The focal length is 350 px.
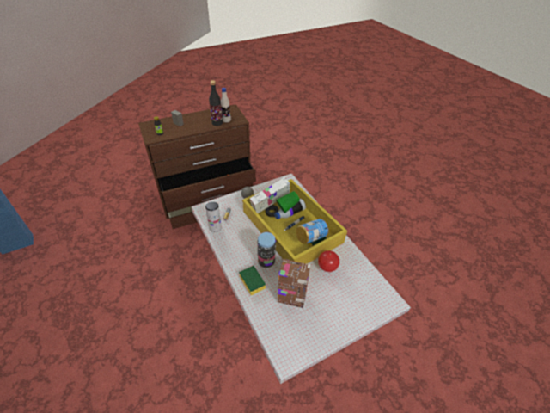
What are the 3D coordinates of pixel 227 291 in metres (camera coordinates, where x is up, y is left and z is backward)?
(-0.553, 0.312, -2.262)

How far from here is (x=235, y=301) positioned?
7.250 feet

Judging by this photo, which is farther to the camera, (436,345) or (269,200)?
(436,345)

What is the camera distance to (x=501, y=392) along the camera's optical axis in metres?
1.85

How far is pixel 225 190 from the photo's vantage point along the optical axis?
2.63 metres

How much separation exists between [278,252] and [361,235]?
1.41 m

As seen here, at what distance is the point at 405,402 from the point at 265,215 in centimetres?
125.1

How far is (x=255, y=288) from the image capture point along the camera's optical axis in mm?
1229

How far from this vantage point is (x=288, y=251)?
129.3 centimetres

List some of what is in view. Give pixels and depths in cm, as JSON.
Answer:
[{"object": "sponge", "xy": [252, 280], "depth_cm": 125.4}, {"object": "bottle", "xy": [291, 211], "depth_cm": 148.9}, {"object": "can", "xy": [312, 231], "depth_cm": 131.6}, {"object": "jar", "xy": [266, 249], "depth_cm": 124.6}]

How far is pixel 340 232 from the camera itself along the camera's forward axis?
136.5 centimetres

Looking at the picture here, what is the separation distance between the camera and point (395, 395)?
1.83m

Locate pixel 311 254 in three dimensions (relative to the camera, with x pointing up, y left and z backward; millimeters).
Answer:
(-182, -139, -1319)

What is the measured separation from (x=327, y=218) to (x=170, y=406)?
1.28m

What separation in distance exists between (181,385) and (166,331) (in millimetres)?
335

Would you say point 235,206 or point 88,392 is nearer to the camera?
point 235,206

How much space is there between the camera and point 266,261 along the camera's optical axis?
1.29 metres

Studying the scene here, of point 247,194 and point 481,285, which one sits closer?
point 247,194
